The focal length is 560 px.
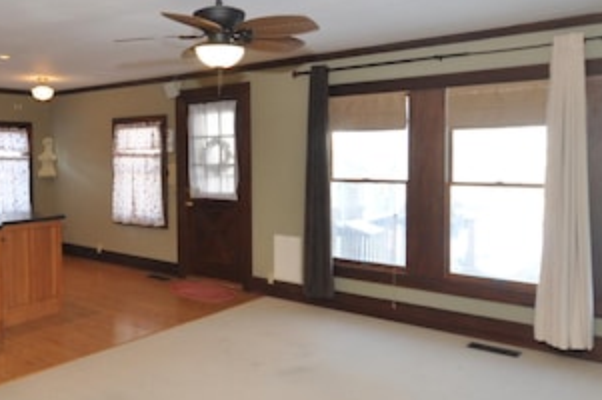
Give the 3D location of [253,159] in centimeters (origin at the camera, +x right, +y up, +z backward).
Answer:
(-57, 47, -621)

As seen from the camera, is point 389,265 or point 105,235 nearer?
point 389,265

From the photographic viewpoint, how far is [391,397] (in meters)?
3.86

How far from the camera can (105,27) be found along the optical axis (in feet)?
13.2

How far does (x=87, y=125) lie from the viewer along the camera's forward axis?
7776 millimetres

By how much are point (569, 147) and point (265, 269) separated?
315 centimetres

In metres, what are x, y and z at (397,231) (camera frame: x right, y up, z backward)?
(0.85, -0.27, -5.50)

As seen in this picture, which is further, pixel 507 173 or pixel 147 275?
pixel 147 275

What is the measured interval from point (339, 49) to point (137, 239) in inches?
151

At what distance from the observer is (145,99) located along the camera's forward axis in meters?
7.14

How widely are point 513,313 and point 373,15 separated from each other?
2699 mm

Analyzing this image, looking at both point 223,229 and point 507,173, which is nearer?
point 507,173

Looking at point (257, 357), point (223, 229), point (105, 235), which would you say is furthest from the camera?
point (105, 235)

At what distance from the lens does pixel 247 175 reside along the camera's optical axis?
6.24m

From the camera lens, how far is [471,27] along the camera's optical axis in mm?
4728

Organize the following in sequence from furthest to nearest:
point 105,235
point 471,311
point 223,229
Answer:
point 105,235 → point 223,229 → point 471,311

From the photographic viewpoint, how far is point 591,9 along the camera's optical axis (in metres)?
4.31

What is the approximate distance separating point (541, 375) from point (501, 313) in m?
0.73

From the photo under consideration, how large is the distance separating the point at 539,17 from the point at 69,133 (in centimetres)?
639

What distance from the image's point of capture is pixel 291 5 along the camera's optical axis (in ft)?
12.2

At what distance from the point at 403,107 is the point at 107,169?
4.40 m

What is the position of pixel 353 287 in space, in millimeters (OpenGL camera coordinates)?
(460, -838, -5752)

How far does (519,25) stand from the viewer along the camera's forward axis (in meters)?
4.69
